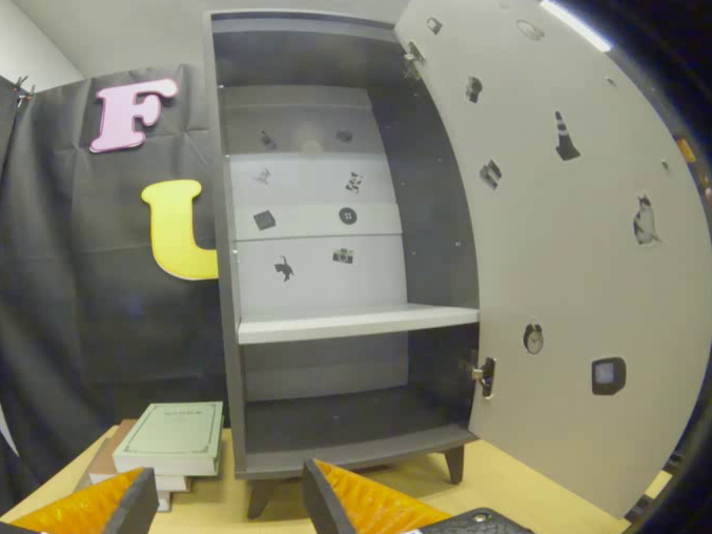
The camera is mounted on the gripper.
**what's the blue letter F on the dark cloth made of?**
The F is pink, not blue; material unclear

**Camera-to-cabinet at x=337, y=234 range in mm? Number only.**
740

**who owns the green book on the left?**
can't tell from the photo

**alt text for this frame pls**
Open grey cabinet with stickers inside, beside stacked books

